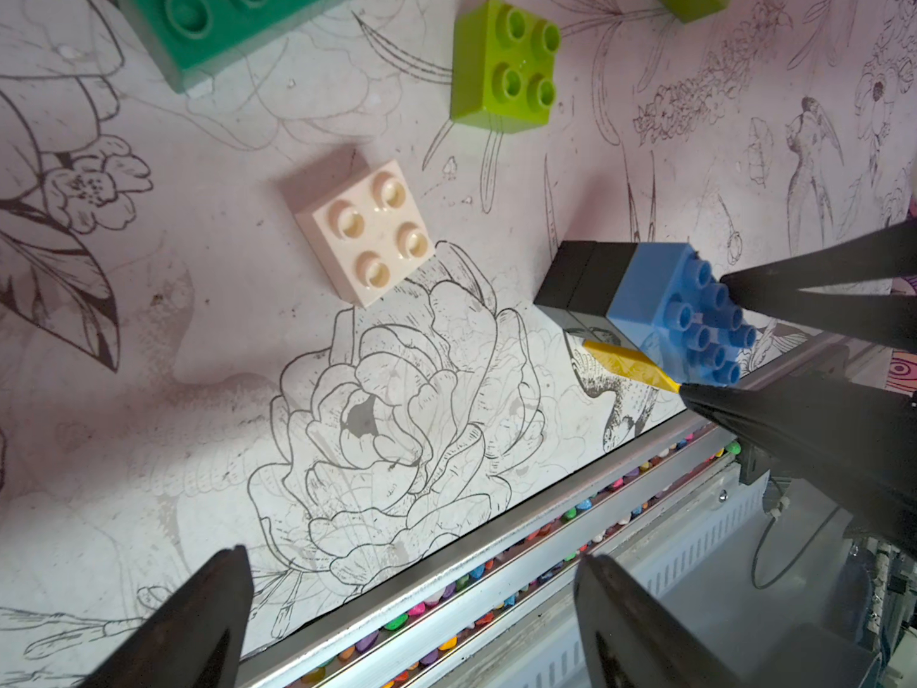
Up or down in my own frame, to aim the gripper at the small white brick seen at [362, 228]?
up
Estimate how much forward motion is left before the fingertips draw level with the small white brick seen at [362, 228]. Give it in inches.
2.5
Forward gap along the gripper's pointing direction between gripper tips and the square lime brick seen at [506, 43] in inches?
4.0
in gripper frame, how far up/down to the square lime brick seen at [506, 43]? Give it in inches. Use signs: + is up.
4.1
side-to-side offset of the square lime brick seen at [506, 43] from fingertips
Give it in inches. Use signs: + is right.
1.1
